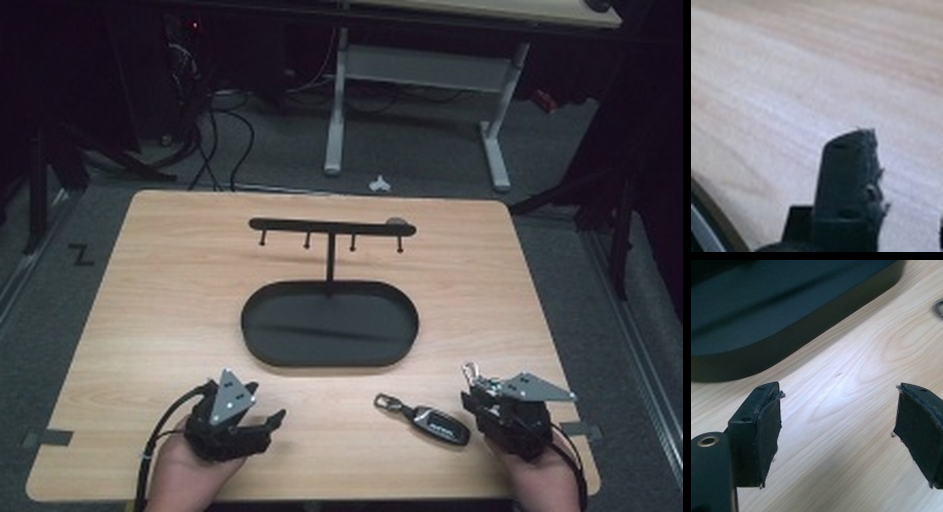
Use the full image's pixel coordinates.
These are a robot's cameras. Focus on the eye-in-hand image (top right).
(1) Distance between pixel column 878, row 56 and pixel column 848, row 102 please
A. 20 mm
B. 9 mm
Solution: A
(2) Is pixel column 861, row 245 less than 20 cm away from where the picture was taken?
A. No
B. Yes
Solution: B
